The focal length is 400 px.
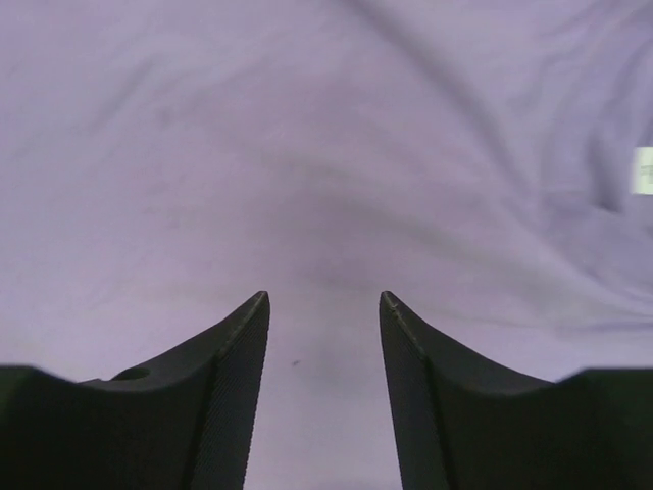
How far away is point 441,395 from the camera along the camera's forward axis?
0.069m

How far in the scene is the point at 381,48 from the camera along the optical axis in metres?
0.224

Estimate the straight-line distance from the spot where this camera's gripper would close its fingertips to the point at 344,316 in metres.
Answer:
0.099

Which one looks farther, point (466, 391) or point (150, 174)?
point (150, 174)

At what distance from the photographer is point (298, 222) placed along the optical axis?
0.792 ft

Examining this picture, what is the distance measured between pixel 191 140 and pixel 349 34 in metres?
0.112

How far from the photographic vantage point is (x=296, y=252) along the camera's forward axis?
0.800ft

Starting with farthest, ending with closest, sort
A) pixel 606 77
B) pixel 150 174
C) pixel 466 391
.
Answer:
pixel 150 174 > pixel 606 77 > pixel 466 391

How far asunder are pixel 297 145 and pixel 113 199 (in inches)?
4.90

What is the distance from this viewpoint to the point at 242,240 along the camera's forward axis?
24.7 centimetres

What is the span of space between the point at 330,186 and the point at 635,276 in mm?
177

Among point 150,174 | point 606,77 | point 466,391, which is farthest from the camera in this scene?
point 150,174

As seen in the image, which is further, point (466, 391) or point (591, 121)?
point (591, 121)

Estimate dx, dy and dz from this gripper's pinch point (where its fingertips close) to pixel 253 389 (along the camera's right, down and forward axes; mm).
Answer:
(-20, 22, -30)

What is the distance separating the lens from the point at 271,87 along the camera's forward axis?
234mm

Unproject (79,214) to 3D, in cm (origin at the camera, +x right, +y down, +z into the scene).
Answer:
(-16.2, -2.3, 26.0)

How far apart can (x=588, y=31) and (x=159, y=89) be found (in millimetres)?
243

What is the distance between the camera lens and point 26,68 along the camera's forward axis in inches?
9.98

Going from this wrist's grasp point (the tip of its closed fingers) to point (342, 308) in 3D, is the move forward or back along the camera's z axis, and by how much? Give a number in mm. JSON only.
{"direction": "forward", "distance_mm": 95}

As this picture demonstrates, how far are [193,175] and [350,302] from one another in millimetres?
124

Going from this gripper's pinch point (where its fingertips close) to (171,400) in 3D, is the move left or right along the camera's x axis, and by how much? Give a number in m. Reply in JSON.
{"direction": "left", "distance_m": 0.022}

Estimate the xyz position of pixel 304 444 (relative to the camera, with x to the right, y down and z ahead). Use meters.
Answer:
(-0.014, 0.126, 0.258)

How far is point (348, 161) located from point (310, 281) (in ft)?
0.245

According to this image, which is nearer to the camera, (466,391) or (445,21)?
(466,391)

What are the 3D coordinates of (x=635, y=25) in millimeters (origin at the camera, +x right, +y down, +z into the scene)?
(160, -116, 206)

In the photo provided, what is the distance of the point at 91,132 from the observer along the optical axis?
25.2 cm

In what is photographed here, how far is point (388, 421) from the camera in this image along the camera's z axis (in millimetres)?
248
